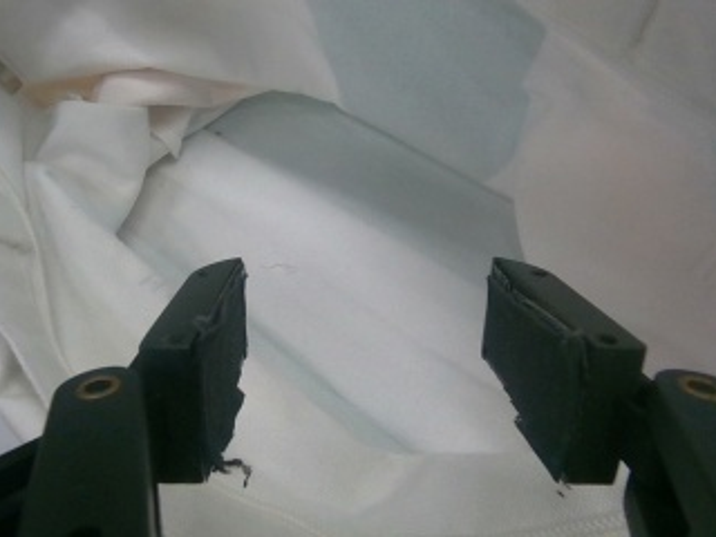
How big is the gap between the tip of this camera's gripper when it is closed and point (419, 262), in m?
0.095

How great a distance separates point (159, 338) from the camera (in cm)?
7.2

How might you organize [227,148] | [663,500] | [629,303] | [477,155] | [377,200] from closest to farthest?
[663,500] < [629,303] < [477,155] < [377,200] < [227,148]

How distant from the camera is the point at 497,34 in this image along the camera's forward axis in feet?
0.562

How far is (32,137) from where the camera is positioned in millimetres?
213

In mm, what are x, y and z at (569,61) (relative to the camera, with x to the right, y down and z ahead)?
(68, -67, 162)

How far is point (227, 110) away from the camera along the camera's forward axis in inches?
10.22

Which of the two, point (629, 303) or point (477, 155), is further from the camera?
point (477, 155)

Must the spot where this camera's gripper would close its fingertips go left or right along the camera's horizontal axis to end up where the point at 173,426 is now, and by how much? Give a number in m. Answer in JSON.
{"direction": "left", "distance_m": 0.029}

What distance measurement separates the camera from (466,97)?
0.187 meters

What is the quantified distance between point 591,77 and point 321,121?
13.2 cm

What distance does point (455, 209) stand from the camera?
21.6cm

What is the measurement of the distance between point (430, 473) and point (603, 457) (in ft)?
0.292

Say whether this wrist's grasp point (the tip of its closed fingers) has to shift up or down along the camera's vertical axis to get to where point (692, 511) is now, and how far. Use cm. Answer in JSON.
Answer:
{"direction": "down", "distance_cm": 2.0}

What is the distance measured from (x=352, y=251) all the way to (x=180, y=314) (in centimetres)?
13.5

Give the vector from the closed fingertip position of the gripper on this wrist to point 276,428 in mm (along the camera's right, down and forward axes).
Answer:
(-27, 44, 40)

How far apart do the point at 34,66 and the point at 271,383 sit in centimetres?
19.1

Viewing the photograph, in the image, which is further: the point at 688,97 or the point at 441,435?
the point at 441,435

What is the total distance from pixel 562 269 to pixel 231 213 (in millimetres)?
144

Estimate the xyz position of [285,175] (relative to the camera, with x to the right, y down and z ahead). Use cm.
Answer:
(-3.6, -4.6, 23.7)

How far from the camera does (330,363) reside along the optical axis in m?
0.185

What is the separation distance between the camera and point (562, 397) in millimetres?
75

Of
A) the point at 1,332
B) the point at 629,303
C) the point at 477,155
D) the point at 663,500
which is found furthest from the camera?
the point at 477,155

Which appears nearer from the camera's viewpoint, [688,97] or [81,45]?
[688,97]

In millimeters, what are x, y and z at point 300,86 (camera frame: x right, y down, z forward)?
(-25, -79, 210)

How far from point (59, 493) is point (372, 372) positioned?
139 millimetres

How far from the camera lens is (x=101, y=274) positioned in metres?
0.167
